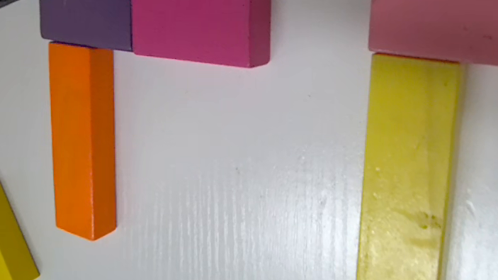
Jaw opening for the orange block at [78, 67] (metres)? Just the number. 0.031
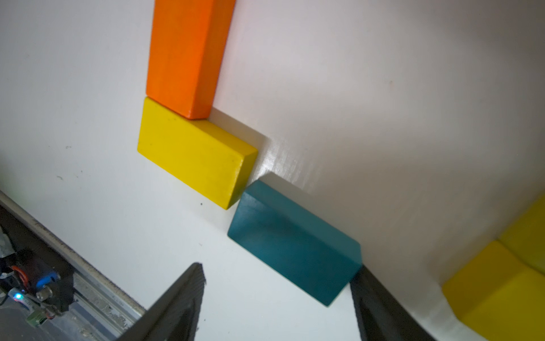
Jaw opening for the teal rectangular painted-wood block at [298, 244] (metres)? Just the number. 0.030
